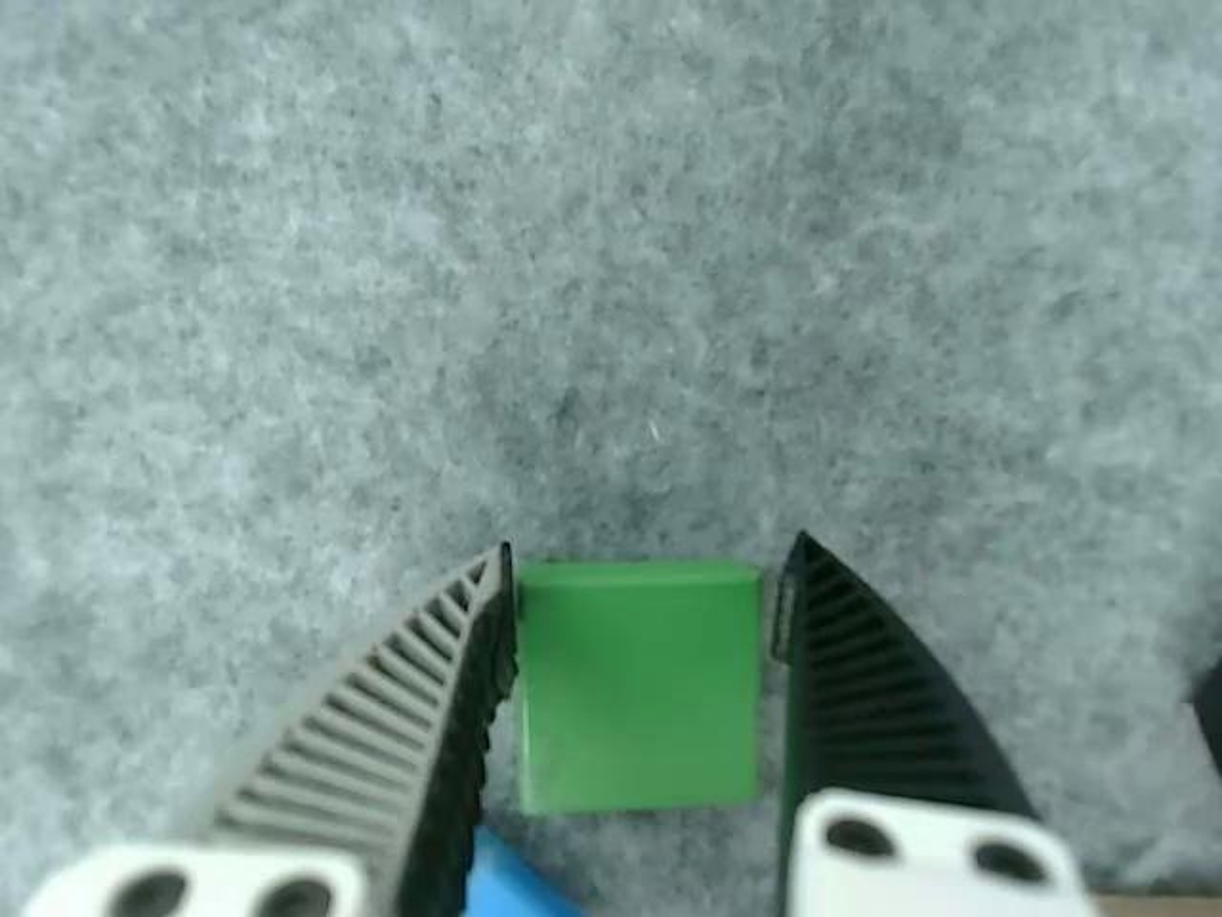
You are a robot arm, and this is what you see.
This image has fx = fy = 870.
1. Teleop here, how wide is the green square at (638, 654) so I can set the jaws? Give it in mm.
35 millimeters.
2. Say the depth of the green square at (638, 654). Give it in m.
0.126 meters.
